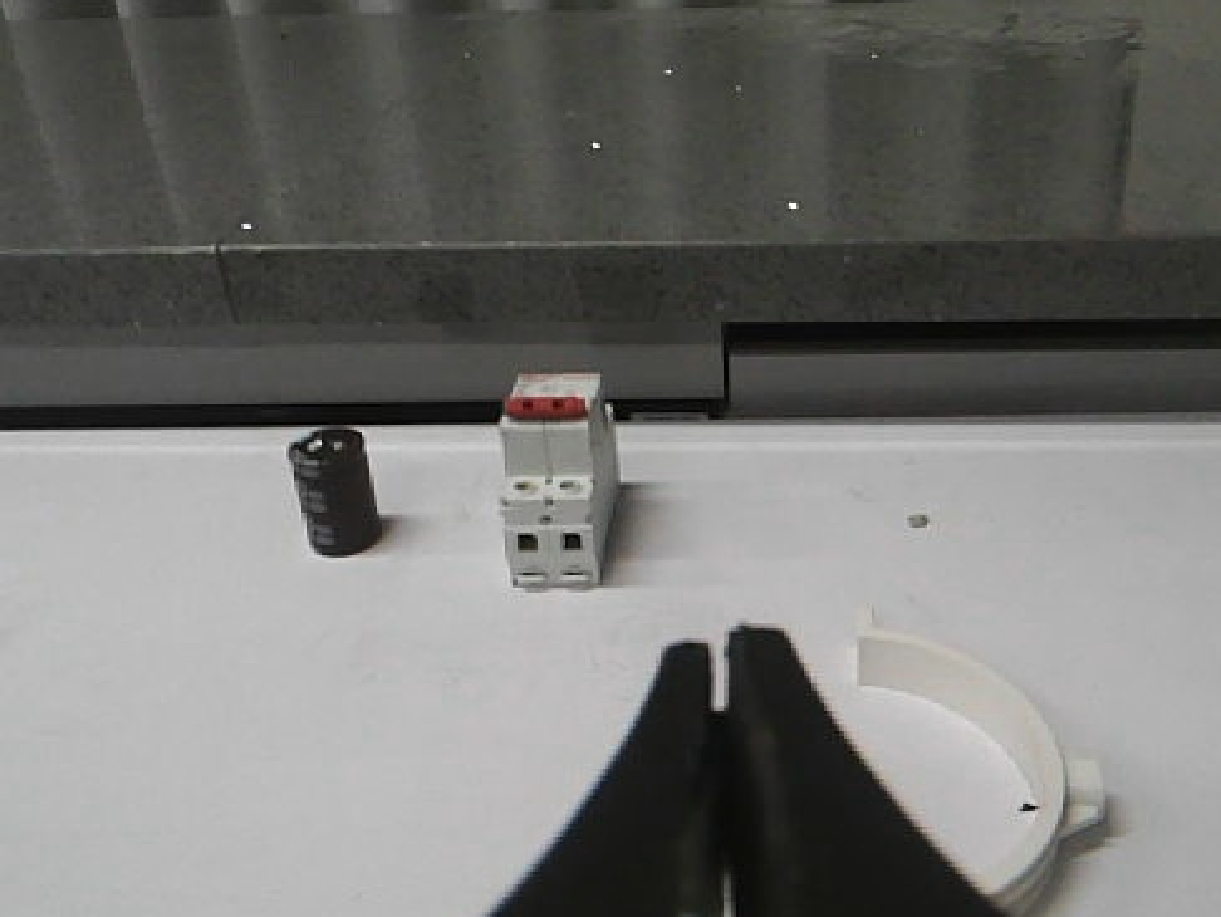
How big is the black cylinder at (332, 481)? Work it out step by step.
Real size ≈ 5.2 cm
Endpoints: (322, 432), (349, 554)
Size in the image = √((349 − 322)² + (554 − 432)²) = 125 px
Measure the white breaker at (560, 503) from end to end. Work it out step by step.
Real size ≈ 8.4 cm
Endpoints: (560, 375), (560, 586)
Size in the image = 586 − 375 = 211 px
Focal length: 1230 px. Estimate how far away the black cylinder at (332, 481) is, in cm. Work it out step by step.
Distance from the camera = focal length × real size ÷ size in the image = 1230 × 5.2 ÷ 125 = 51.2 cm
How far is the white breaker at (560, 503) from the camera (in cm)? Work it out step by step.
Distance from the camera = focal length × real size ÷ size in the image = 1230 × 8.4 ÷ 211 = 49.0 cm
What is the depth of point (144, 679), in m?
0.45
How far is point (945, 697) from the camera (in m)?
0.42
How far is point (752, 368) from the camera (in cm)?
60.1
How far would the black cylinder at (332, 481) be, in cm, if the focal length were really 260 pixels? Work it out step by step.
Distance from the camera = focal length × real size ÷ size in the image = 260 × 5.2 ÷ 125 = 10.8 cm
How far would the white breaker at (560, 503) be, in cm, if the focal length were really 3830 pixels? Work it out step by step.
Distance from the camera = focal length × real size ÷ size in the image = 3830 × 8.4 ÷ 211 = 152.5 cm
